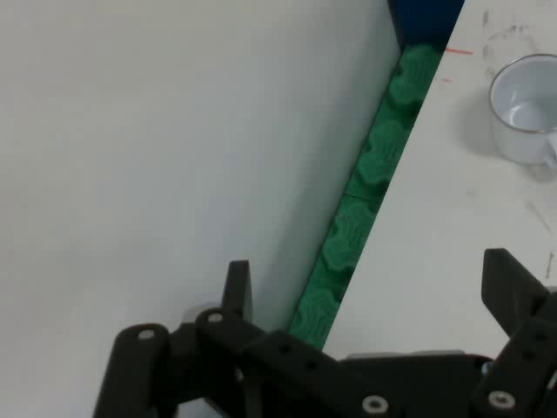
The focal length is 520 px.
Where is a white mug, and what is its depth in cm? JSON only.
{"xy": [525, 109], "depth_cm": 57.0}
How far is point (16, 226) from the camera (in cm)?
37.6
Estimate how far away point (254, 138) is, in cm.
60.9
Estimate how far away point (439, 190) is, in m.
0.57
